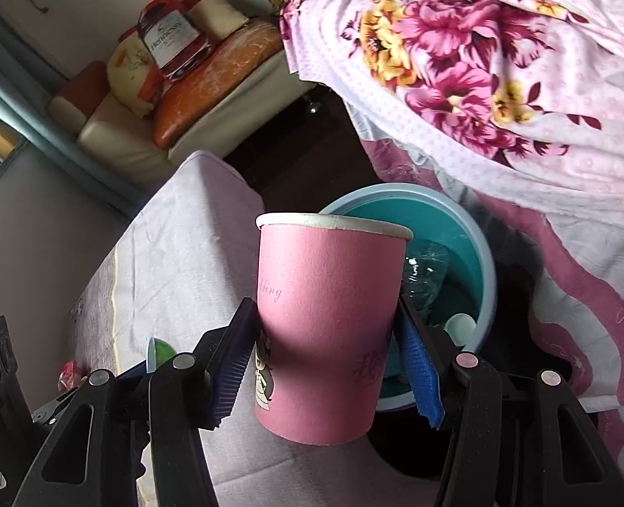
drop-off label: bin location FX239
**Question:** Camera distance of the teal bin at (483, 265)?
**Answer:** 23.0 cm

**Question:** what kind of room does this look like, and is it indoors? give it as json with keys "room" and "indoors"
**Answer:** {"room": "bedroom", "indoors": true}

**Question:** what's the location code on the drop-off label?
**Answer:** the location code is FX239.

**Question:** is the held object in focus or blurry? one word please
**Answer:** focused

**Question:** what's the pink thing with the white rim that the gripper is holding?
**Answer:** a paper cup

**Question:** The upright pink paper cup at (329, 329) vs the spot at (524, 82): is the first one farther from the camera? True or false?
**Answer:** false

